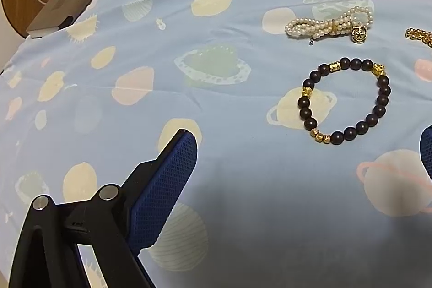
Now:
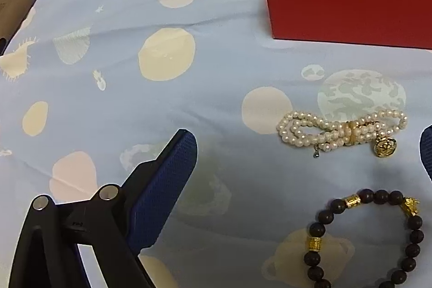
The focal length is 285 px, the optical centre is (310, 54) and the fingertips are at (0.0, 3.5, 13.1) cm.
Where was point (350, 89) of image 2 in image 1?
[334, 4]
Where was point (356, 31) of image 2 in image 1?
out of view
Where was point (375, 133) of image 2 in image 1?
[349, 23]
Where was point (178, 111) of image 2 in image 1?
[219, 28]
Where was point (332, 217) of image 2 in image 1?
[320, 77]
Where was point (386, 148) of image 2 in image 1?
[359, 34]
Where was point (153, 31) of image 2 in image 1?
out of view
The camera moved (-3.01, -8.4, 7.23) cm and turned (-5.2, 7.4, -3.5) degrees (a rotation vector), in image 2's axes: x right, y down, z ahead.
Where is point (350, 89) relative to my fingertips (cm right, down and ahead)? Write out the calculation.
Same point in image 1: (334, 4)
Lens distortion: small
With the camera's turn undone = (334, 4) rotated by (5.2, -7.4, 3.5) degrees = (301, -23)
Parallax in y = -23 − 89 = -112 px
Pixels from centre = -23 − 54 = -77 px
Depth = (focal length × move down − pixels from centre × move ahead) ÷ parallax = (285 × (-8.4) − (-77) × 7.23) ÷ (-112) = (-2394 − (-556.71)) ÷ (-112) = -1837.29 ÷ (-112) = 16.4 cm
Right of the camera = (x − centre x) × depth ÷ focal length = (350 − 310) × 16.4 ÷ 285 = 2.3 cm
Down from the camera = (y − centre y) × depth ÷ focal length = (89 − 54) × 16.4 ÷ 285 = 2.0 cm
From the fingertips = (right, down, depth) − fingertips = (2.3, 2.0, 16.4) − (0.0, 3.5, 13.1) = (2.3, -1.5, 3.3) cm
Between the fingers? no
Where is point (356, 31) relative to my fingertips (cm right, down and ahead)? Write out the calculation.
Same point in image 1: out of view, so can't triangulate
Depth by eye ≈ 18.1 cm
Right of the camera = (x − centre x) × depth ÷ focal length = (356 − 310) × 18.1 ÷ 285 = 2.9 cm
Down from the camera = (y − centre y) × depth ÷ focal length = (31 − 54) × 18.1 ÷ 285 = -1.5 cm
From the fingertips = (right, down, depth) − fingertips = (2.9, -1.5, 18.1) − (0.0, 3.5, 13.1) = (2.9, -5.0, 5.0) cm
Between the fingers? no
